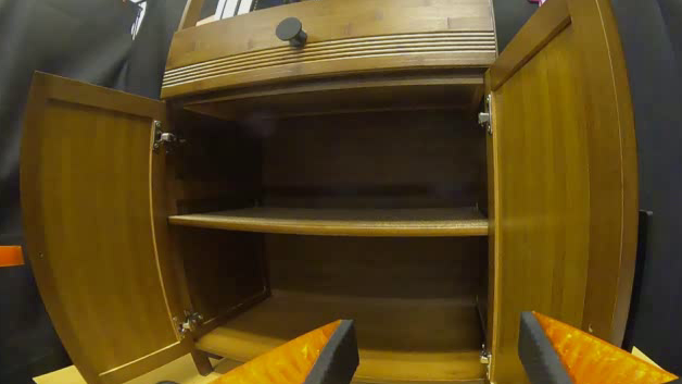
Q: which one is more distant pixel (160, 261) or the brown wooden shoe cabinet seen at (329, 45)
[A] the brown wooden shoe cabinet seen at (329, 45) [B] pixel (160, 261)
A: B
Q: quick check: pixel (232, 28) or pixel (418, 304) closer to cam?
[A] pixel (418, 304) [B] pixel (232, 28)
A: B
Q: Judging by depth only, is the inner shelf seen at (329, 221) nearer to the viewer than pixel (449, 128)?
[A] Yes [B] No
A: A
